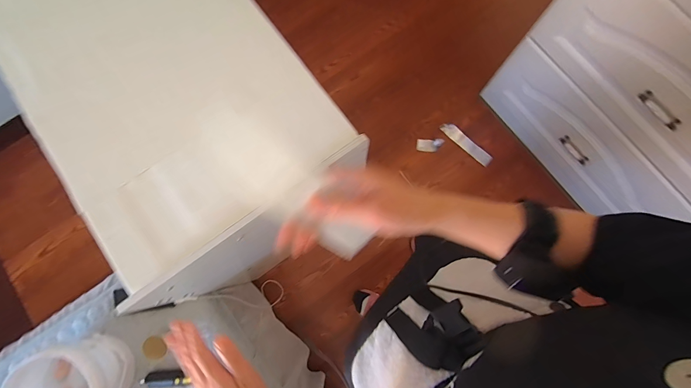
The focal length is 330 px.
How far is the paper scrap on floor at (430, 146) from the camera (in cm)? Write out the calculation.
Edge pixels: (416, 143), (444, 142)
Real size ≈ 11.7 cm
Apparent size = sqrt((444 - 416)^2 + (143 - 142)^2) = 28 px
Distance = focal length * real size / apparent size = 330 * 11.7 / 28 = 137.9 cm
